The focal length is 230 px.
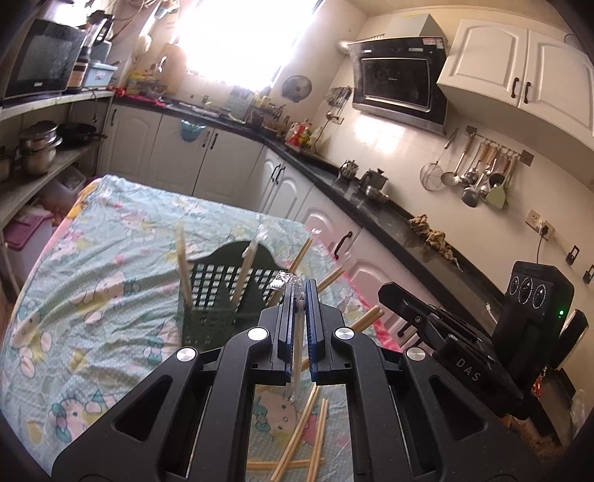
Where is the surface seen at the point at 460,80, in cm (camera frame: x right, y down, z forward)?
(76.1, -72.4, 65.9)

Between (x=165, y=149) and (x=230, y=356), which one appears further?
(x=165, y=149)

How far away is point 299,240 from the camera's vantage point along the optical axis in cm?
74.9

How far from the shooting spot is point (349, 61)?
1836mm

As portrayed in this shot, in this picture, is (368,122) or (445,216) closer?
(445,216)

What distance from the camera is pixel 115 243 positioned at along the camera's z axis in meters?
0.360

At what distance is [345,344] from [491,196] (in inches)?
44.23

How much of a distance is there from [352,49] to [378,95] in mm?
456

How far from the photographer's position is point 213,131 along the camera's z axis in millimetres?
1453

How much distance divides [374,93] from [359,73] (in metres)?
0.237

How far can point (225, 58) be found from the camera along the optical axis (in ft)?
5.256

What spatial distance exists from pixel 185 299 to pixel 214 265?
0.267 ft

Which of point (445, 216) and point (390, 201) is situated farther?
point (390, 201)

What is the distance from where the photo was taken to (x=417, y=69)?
36.19 inches

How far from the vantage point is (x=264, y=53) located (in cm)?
171.2

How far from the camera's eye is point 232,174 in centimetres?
171.6

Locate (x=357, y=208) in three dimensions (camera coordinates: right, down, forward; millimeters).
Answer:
(216, -100, 786)
